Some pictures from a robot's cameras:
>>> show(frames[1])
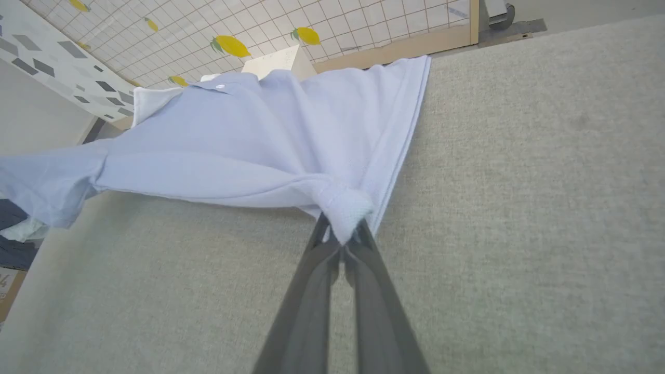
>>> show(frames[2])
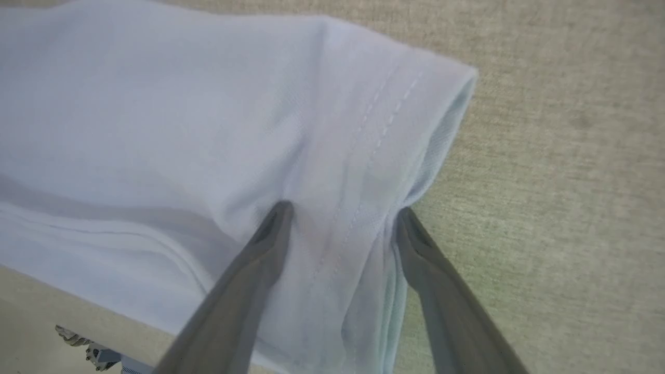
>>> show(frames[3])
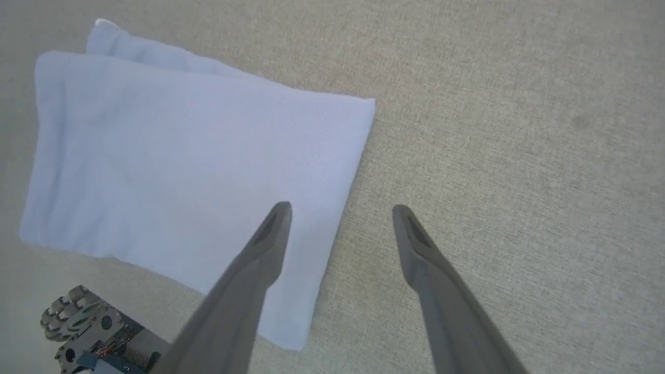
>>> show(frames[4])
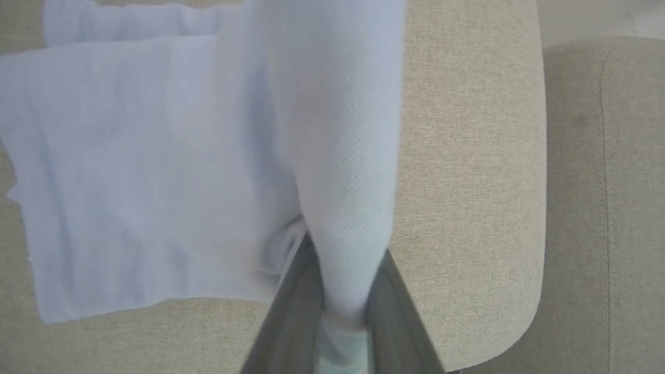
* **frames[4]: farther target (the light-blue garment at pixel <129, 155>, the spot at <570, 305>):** spot at <570, 305>
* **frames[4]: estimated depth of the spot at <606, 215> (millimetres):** 262
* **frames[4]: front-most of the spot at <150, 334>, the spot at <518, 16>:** spot at <150, 334>
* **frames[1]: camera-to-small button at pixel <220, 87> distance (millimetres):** 311
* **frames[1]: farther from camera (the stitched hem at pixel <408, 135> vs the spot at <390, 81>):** spot at <390, 81>
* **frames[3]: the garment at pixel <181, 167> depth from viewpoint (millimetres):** 168
